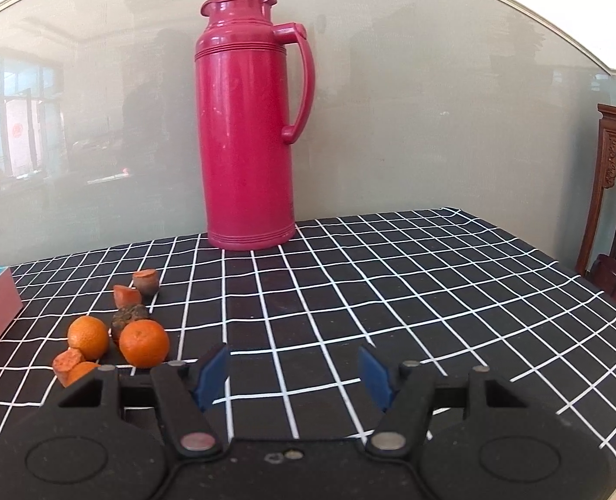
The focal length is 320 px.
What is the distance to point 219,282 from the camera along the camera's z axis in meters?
0.344

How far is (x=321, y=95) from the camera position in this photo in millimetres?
497

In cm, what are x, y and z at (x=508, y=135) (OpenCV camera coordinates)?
(46.4, -27.3, 60.8)

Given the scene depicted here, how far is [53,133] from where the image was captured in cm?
39.7

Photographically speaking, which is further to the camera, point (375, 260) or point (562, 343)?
point (375, 260)

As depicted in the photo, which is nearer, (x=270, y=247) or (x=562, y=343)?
(x=562, y=343)

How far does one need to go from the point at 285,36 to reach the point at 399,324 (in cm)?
36.1

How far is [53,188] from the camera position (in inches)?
16.86

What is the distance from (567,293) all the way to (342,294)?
28.1 cm

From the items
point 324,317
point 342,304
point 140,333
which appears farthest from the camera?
point 342,304

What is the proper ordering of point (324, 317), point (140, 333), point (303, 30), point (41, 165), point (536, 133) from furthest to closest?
point (536, 133), point (41, 165), point (303, 30), point (324, 317), point (140, 333)

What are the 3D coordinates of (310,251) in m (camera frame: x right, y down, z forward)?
(0.004, 0.002, 0.419)

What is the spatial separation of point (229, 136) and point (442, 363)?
1.145ft

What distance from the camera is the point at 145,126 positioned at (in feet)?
1.460

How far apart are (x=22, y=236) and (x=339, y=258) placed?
57.9 centimetres

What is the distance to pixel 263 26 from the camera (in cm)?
34.0

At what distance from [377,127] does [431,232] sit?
0.689 ft

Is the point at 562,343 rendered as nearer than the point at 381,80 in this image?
Yes

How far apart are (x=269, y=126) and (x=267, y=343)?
10.70 inches

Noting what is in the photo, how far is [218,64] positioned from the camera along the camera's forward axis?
1.145 feet

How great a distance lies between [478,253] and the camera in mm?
407

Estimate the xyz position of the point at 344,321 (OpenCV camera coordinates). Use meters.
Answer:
(0.032, 0.062, 0.277)

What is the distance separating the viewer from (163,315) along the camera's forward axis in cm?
28.6
